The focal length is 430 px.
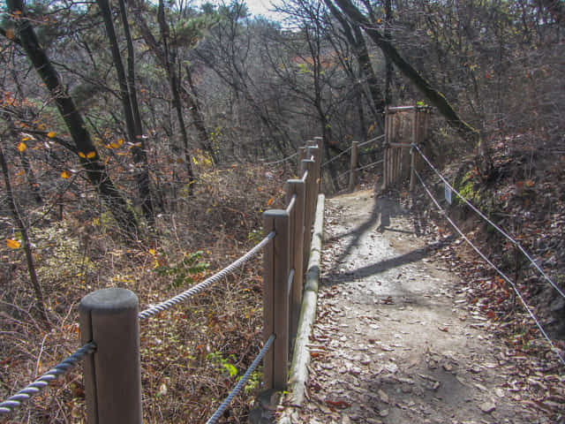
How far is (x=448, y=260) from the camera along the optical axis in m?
5.93

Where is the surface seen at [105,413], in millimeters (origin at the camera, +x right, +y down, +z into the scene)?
(-508, 579, 1230)

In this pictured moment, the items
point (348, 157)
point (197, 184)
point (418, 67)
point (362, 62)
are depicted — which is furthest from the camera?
point (348, 157)

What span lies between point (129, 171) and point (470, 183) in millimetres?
6300

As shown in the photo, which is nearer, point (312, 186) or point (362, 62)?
point (312, 186)

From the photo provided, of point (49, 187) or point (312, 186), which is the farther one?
point (49, 187)

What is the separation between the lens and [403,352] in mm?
3797

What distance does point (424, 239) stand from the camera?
691cm

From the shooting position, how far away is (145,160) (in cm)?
966

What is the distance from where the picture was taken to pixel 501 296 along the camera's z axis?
4.51m

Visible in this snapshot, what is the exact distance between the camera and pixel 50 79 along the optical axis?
7.83 meters

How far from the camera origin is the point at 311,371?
3436mm

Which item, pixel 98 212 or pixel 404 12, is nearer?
pixel 98 212

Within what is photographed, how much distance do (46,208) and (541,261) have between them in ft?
24.3

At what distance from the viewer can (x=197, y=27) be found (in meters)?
12.6

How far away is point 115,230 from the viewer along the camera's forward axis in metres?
6.91

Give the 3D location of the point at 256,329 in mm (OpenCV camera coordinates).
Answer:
(-254, 1139, 4176)

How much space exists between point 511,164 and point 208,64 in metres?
15.4

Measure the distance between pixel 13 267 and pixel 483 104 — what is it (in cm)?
688

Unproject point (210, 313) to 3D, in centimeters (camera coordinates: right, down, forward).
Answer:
(-72, 101, 430)

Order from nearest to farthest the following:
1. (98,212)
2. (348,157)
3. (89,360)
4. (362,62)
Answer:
(89,360) < (98,212) < (362,62) < (348,157)

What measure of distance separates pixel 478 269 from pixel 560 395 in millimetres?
2330

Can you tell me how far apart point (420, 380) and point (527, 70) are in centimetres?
415
